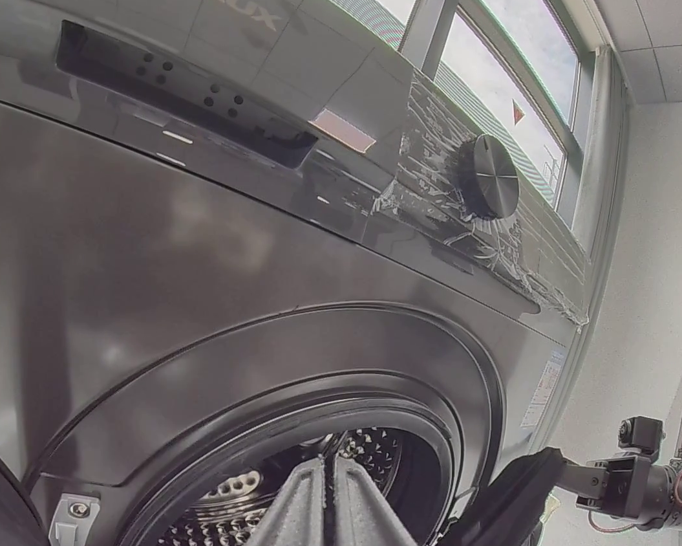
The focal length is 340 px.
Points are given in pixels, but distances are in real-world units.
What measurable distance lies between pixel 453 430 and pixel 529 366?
4.44 inches

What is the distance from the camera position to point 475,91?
130.8 cm

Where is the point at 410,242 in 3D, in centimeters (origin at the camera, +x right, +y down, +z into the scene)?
(4.1, -1.8, 19.8)

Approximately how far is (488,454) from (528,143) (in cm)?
177.5

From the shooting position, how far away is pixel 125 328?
0.422 feet

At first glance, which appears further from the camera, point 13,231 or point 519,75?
point 519,75

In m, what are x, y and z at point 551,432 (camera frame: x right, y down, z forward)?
(1.435, 1.059, 1.919)

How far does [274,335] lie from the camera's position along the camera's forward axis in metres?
0.170

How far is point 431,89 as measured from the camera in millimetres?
198

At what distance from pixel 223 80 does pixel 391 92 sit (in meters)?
0.096

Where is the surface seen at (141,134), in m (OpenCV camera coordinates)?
(-0.080, -0.057, 0.117)

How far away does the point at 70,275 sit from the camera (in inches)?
4.44

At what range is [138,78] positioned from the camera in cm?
11.1

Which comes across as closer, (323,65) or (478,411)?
(323,65)

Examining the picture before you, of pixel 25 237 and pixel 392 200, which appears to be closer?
pixel 25 237

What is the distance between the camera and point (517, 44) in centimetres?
139.8

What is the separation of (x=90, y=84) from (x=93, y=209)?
0.051 m

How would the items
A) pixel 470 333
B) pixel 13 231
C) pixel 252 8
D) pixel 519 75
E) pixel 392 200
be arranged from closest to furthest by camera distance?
pixel 13 231 → pixel 252 8 → pixel 392 200 → pixel 470 333 → pixel 519 75

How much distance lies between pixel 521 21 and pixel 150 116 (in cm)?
206.2

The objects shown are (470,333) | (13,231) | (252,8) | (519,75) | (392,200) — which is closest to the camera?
(13,231)

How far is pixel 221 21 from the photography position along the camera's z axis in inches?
4.70

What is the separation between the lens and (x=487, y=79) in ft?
4.378

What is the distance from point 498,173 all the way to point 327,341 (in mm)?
162
